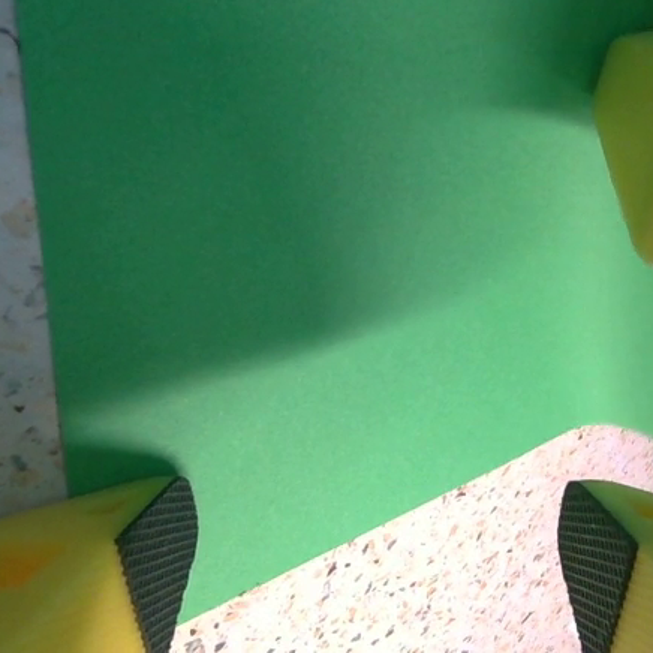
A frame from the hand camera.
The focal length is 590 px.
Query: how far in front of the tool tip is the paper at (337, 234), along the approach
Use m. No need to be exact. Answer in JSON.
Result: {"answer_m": 0.02}
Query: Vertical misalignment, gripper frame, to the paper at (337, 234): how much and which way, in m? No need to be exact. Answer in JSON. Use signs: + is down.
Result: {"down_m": -0.04}
